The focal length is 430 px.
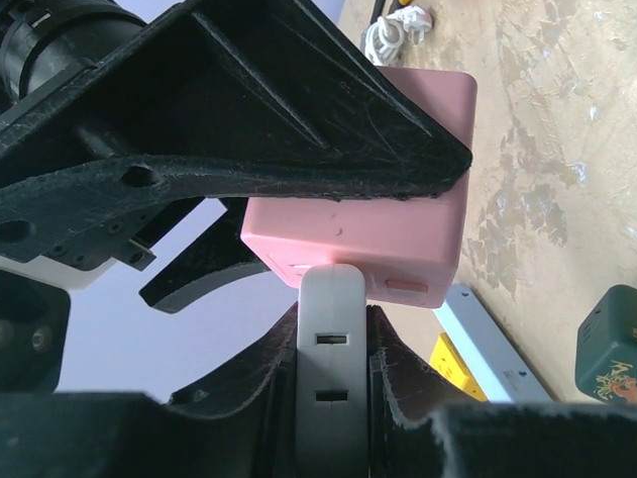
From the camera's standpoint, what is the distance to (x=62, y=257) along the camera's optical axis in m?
0.15

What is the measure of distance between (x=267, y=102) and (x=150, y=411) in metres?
0.09

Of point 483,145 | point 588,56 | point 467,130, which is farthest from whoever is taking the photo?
point 483,145

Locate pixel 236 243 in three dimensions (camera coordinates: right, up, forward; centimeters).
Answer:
(-3.3, -0.2, 18.5)

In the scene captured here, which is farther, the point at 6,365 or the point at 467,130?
the point at 6,365

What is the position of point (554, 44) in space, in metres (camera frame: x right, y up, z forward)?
(0.200, 0.165, 0.347)

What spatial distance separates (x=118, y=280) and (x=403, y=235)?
740mm

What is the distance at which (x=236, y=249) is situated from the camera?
0.18 meters

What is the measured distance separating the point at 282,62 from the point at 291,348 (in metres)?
0.08

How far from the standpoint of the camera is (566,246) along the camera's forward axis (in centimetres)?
35.1

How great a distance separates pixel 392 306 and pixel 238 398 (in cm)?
64.9

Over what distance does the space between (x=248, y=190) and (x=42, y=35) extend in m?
0.10

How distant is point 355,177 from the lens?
0.11 meters

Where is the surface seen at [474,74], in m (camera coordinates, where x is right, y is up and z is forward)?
(0.169, 0.178, 0.454)

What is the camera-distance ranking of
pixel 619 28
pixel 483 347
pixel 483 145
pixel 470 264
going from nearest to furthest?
1. pixel 619 28
2. pixel 483 347
3. pixel 483 145
4. pixel 470 264

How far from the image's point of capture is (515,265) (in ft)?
1.36

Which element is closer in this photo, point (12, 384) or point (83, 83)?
point (83, 83)

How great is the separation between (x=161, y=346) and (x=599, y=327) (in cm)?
65.7

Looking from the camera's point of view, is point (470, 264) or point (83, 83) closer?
point (83, 83)

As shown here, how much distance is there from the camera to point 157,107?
4.74 inches

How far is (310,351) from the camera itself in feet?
0.33

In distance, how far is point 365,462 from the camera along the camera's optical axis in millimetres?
91

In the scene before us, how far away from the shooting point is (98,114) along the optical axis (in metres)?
0.11
